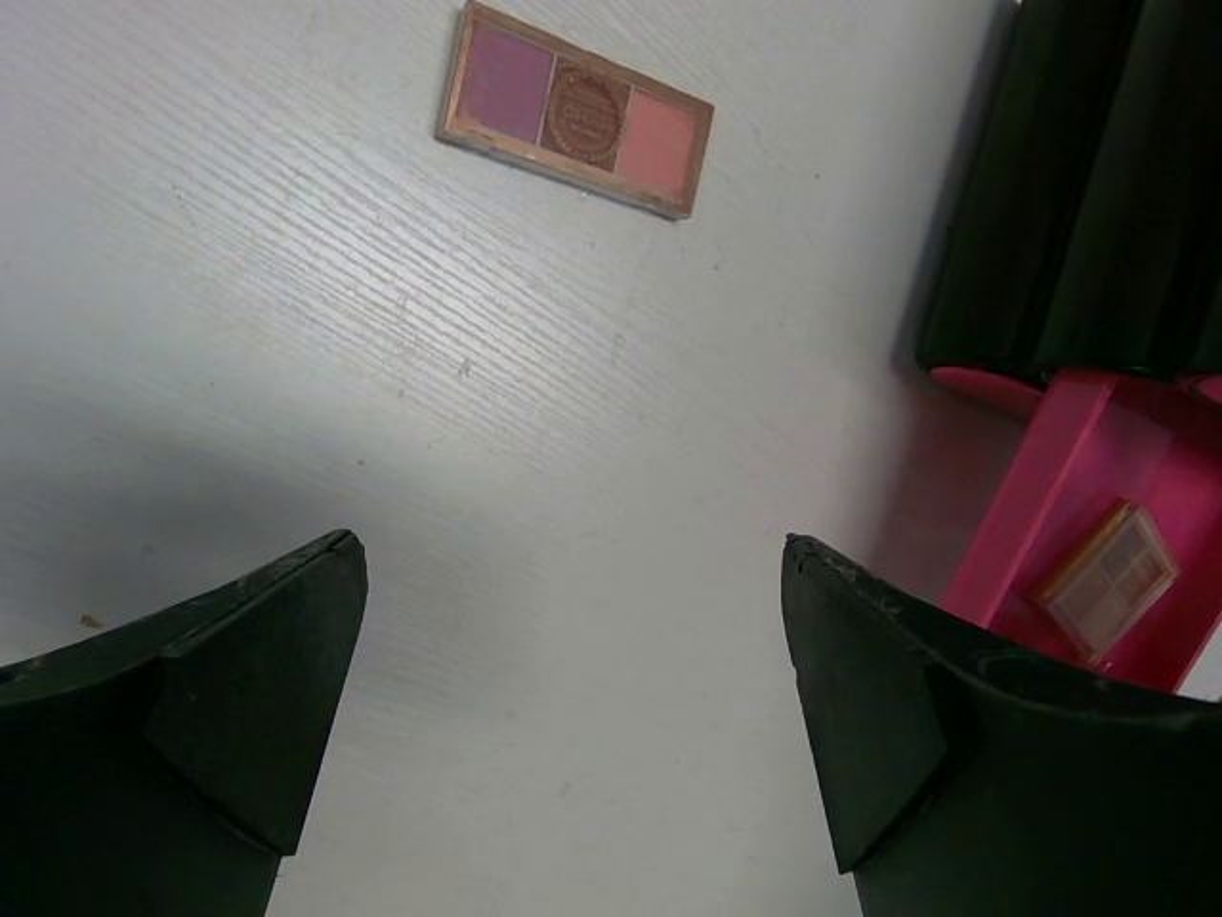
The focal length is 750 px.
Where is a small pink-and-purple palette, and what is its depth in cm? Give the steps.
Location: (573, 111)
Endpoints: (454, 68), (705, 155)
Size in the image = sqrt((705 - 454)^2 + (155 - 68)^2) = 266 px
True size: about 10.5 cm
Distance = focal length * true size / size in the image = 750 * 10.5 / 266 = 29.6 cm
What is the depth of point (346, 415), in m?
0.272
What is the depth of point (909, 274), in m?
0.371
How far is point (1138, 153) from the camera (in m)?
0.290
